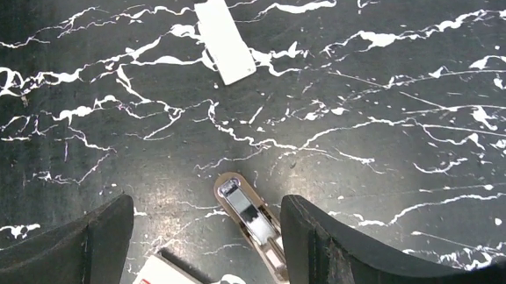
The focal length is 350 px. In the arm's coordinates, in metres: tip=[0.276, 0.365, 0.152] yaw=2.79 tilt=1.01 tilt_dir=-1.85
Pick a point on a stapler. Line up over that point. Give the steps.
Stapler: at (249, 221)
Spot straight below the gripper: (227, 203)
Offset right in the picture: about 0.018 m
Offset up in the picture: about -0.014 m
Picture right, in the arm's axes = (cos(yaw), sin(yaw)) = (cos(2.79), sin(2.79)) = (-0.939, 0.344)
Picture up, in the arm's axes = (-sin(yaw), cos(yaw)) = (-0.344, -0.939)
Move = offset right * picture right + offset up * picture up = 0.018 * (-0.939, 0.344) + (-0.014) * (-0.344, -0.939) = (-0.012, 0.019) m
Goal = tip + move = (0.276, 0.365) + (-0.012, 0.019) = (0.264, 0.384) m
Distance to move = sqrt((-0.012)^2 + 0.019^2) = 0.022 m
Lined up already (within 0.02 m)? 0.022 >= 0.02, so no
